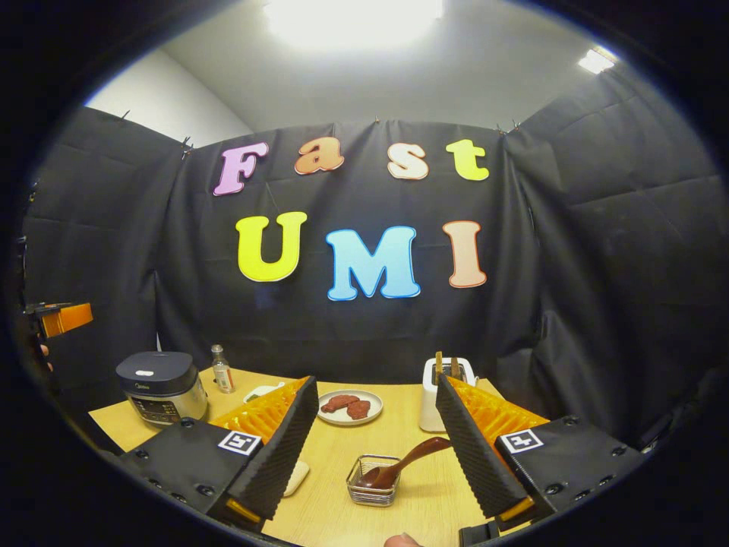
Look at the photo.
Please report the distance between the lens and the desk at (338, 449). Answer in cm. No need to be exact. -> The desk at (338, 449) sits about 41 centimetres away.
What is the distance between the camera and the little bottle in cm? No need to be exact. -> Depth: 66 centimetres.
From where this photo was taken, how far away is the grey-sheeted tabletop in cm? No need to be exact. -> No grey-sheeted tabletop in view, so I can't say.
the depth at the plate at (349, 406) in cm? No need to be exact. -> 60 centimetres.
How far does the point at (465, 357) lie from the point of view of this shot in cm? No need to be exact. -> 91 centimetres, roughly.
